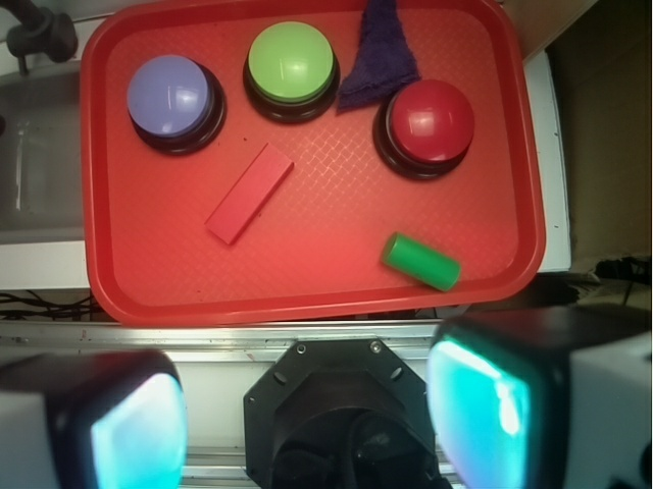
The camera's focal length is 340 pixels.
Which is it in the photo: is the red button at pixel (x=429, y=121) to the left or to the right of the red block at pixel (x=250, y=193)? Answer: right
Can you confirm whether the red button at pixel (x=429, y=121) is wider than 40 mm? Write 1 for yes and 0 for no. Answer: 1
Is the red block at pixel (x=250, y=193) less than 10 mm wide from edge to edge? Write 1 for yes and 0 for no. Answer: 0
